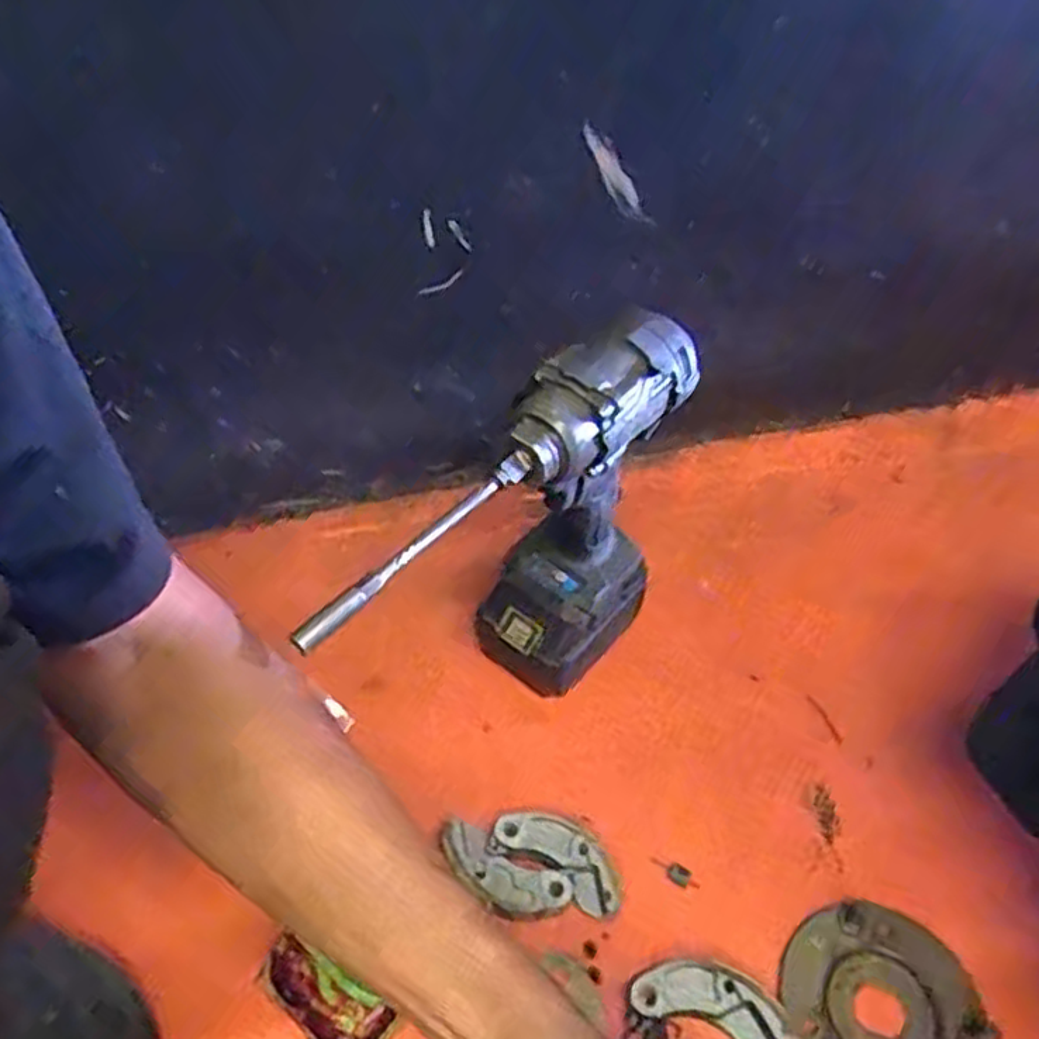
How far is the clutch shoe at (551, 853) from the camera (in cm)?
52.8
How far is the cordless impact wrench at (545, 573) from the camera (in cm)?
52.2
